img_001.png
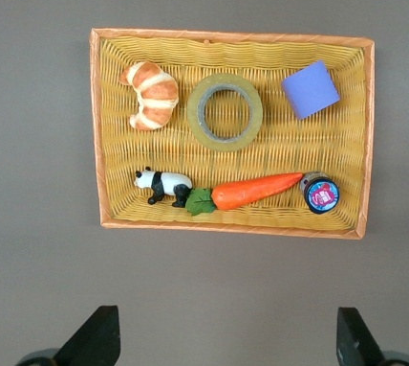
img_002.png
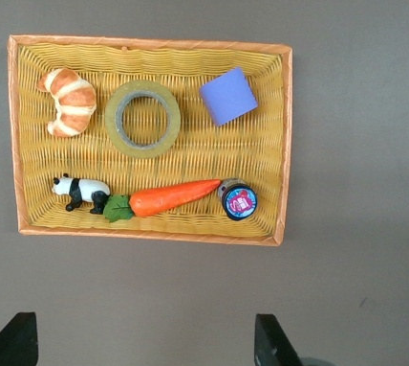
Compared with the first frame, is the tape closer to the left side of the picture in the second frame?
Yes.
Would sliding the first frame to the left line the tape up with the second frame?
Yes.
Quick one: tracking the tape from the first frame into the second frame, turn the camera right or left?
Left.
